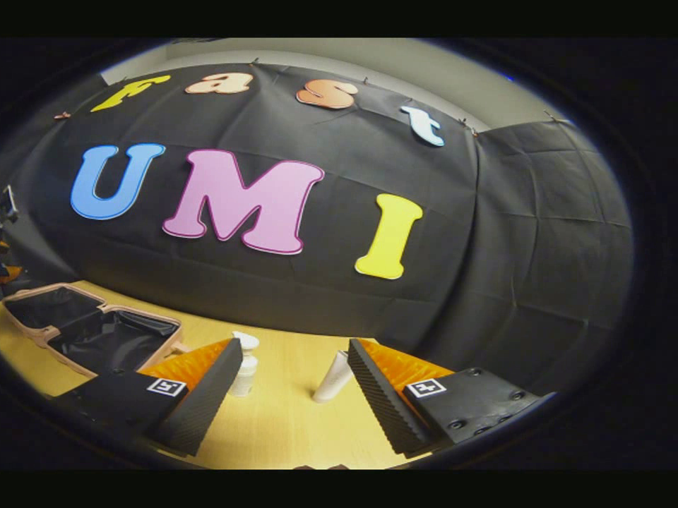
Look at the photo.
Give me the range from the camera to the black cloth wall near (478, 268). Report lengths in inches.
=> 28.7
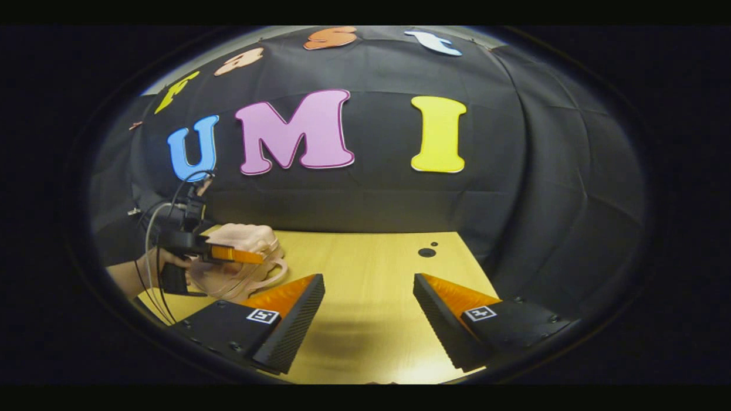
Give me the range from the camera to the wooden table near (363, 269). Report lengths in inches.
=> 18.9
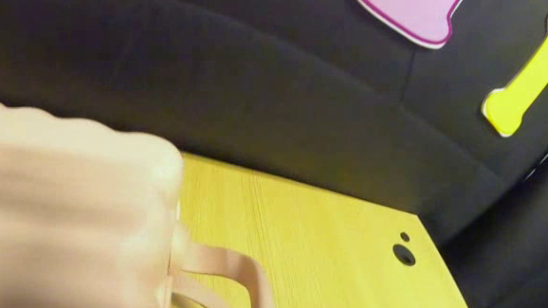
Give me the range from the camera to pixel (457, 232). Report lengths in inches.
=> 27.2
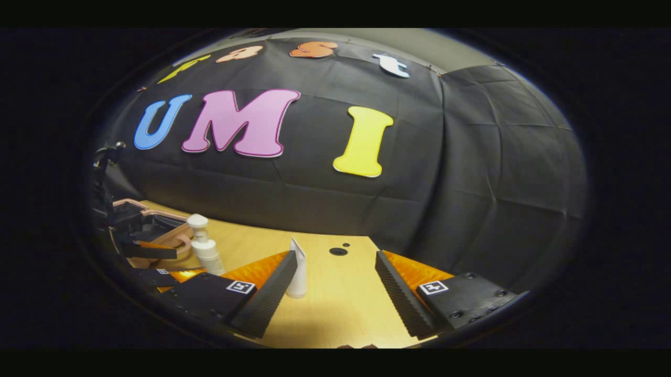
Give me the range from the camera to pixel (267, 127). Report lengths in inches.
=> 17.2
